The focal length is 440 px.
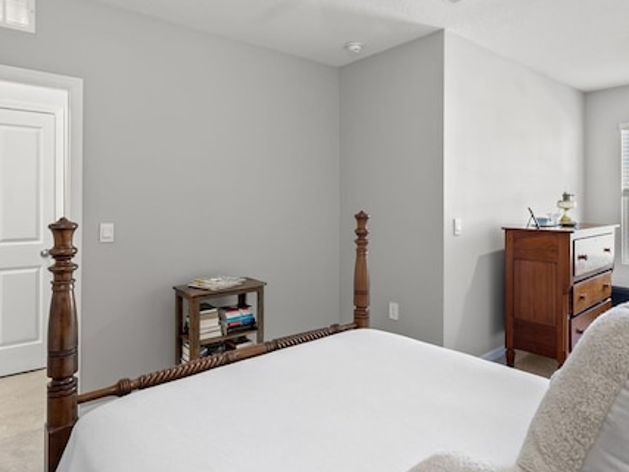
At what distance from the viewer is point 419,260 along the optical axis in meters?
3.33

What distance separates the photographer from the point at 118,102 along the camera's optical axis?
278cm

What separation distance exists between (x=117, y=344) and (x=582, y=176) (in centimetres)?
481

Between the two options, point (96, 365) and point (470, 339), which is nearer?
point (96, 365)

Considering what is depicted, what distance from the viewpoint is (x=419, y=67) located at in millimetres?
3233

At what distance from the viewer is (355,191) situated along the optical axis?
3.81m

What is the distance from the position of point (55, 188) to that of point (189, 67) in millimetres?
1594

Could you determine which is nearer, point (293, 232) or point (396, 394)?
point (396, 394)

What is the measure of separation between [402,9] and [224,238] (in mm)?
2002

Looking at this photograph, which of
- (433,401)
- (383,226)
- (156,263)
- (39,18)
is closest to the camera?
(433,401)

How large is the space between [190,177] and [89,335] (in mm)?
1191

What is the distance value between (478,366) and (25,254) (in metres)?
3.50

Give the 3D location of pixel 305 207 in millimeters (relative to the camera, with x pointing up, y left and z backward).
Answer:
(254, 73, -3776)

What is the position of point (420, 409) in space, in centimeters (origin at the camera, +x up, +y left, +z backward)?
(-53, -33, -138)

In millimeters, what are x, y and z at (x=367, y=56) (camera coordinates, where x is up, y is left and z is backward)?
(1509, -447, -3606)

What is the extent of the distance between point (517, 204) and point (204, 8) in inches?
116

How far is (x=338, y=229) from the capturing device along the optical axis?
400cm

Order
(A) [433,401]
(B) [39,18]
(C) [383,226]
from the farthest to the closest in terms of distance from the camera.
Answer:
(C) [383,226] > (B) [39,18] > (A) [433,401]

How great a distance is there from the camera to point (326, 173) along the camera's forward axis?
12.7 feet

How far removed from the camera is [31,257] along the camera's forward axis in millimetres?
3613

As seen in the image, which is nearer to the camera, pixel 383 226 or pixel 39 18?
pixel 39 18

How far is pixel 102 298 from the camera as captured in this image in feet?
9.21

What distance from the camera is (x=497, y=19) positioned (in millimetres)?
2834
